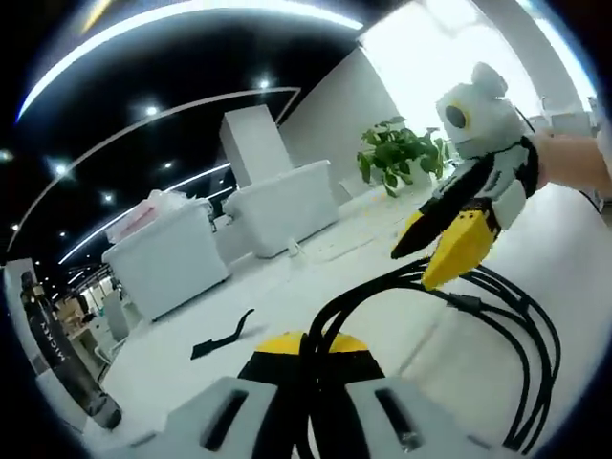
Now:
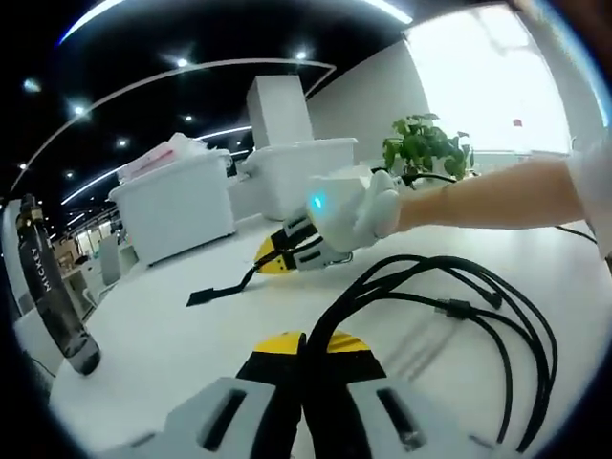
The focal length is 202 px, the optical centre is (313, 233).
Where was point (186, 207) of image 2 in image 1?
[177, 261]
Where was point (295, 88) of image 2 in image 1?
[264, 117]
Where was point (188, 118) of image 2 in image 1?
[167, 165]
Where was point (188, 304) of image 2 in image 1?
[192, 357]
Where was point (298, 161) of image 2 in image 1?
[276, 195]
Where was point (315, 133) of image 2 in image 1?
[292, 159]
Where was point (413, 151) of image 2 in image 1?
[387, 159]
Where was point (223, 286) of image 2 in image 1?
[220, 337]
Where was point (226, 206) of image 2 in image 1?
[214, 252]
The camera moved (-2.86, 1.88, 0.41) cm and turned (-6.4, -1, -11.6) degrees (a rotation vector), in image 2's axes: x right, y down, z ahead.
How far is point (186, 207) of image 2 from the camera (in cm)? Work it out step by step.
In image 1: (177, 261)
Lens distortion: too large to triangulate
Estimated depth ≈ 52.0 cm
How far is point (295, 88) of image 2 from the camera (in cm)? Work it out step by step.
In image 1: (264, 117)
Lens distortion: too large to triangulate
Estimated depth ≈ 256.6 cm
